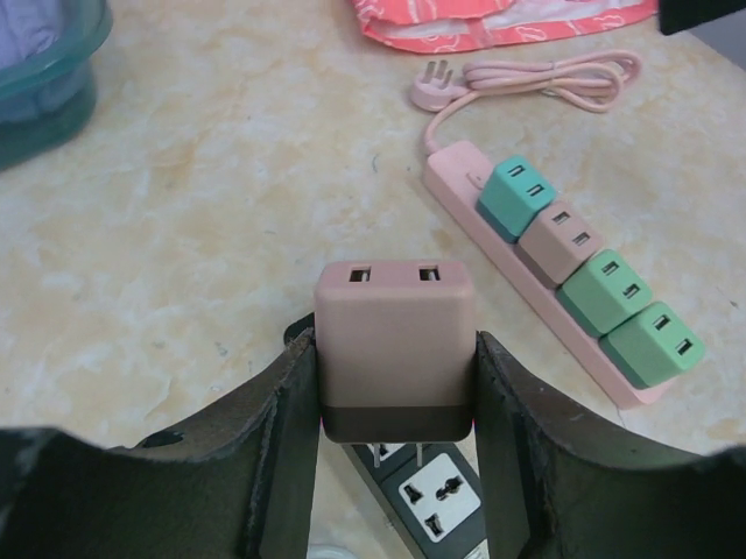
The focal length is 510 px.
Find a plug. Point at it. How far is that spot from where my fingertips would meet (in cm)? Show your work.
Where the fingertips would meet: pixel (398, 345), depth ≈ 14.9 cm
Plug: pixel (395, 315), depth ≈ 12.1 cm
Ahead = object depth - fingertip depth = 12.1 - 14.9 = -2.8 cm
Right of the fingertips ≈ -0.1 cm
Down from the fingertips ≈ -1.1 cm
Distance = sqrt(ahead^2 + right^2 + down^2) = sqrt((-2.8)^2 + (-0.1)^2 + (-1.1)^2) = 3.0 cm
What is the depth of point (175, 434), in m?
0.07
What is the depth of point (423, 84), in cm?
42.5
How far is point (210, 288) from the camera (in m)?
0.33
